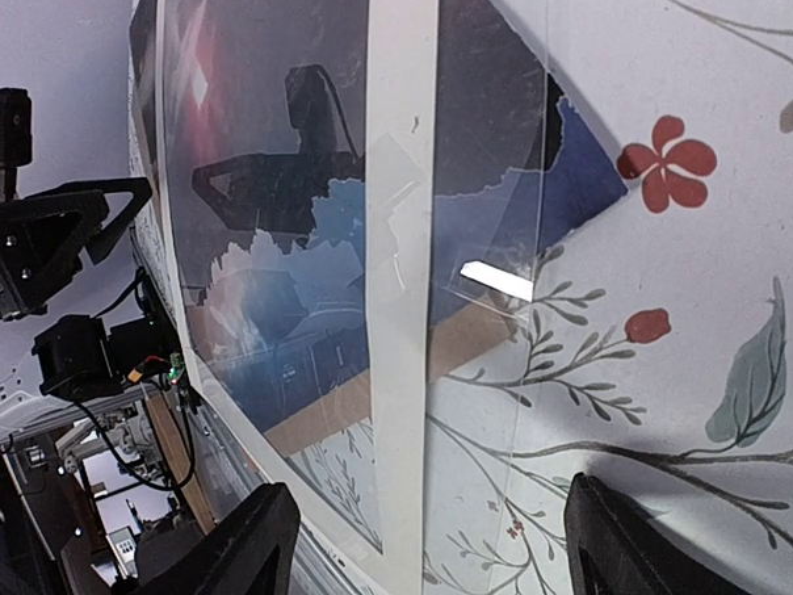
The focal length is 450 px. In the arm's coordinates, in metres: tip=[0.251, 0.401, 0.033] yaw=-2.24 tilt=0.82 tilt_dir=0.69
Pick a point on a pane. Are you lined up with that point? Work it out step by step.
Pane: pixel (267, 42)
Where the gripper would land if it went straight down: (499, 454)
Gap right in the image ≈ -0.107 m
Gap up in the image ≈ 0.122 m
Image right, in the arm's axes = (cos(yaw), sin(yaw)) = (cos(-2.24), sin(-2.24)) = (-0.620, -0.784)
Image up, in the arm's axes = (-sin(yaw), cos(yaw)) = (0.784, -0.620)
Move = gap right × image right + gap up × image up = -0.107 × (-0.620, -0.784) + 0.122 × (0.784, -0.620) = (0.162, 0.008) m
New position = tip + move = (0.251, 0.401) + (0.162, 0.008) = (0.413, 0.409) m
Distance to move = √(0.162² + 0.008²) = 0.162 m
Lined up (within 0.02 m)? 0.162 ≥ 0.02, so no
